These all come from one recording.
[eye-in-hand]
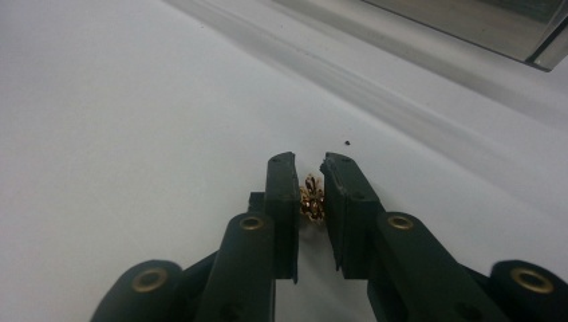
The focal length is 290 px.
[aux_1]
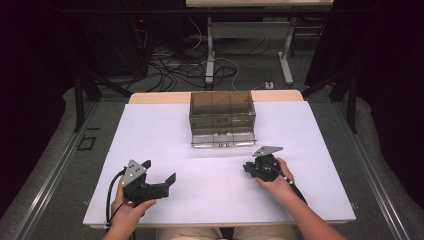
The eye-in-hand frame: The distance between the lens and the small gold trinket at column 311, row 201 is 9.5 cm.
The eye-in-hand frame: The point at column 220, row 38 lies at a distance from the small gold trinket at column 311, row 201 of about 11.8 cm.
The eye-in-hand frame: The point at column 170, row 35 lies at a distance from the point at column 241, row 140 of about 8.8 cm.
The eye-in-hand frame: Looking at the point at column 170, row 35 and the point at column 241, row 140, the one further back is the point at column 170, row 35.
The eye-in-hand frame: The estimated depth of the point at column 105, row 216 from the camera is 11.9 cm.
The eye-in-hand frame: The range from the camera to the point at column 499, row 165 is 11.6 cm.
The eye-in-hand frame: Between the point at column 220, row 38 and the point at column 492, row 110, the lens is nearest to the point at column 492, row 110.
